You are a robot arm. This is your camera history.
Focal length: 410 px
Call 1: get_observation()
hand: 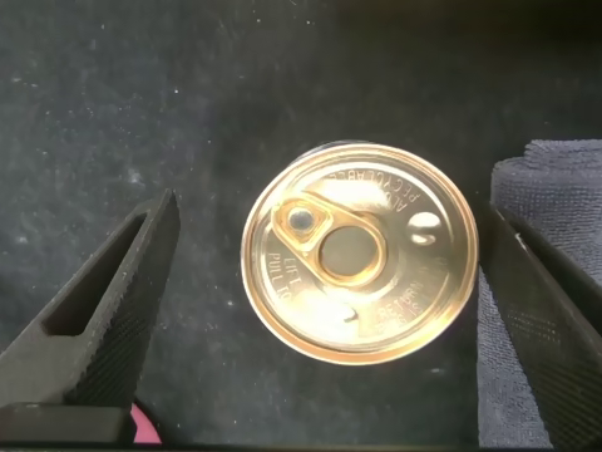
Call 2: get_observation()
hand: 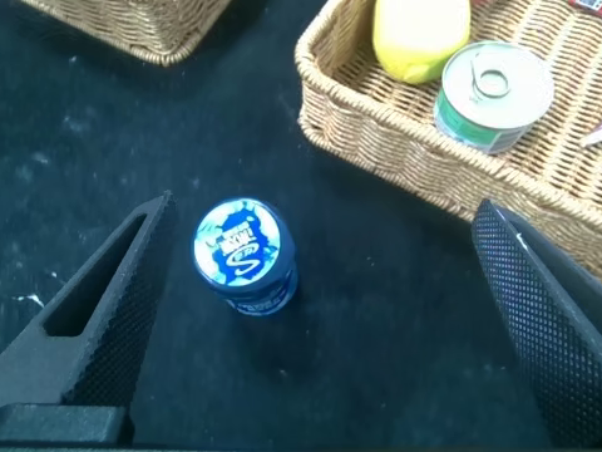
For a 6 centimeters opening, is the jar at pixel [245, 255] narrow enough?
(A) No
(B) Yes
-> (B)
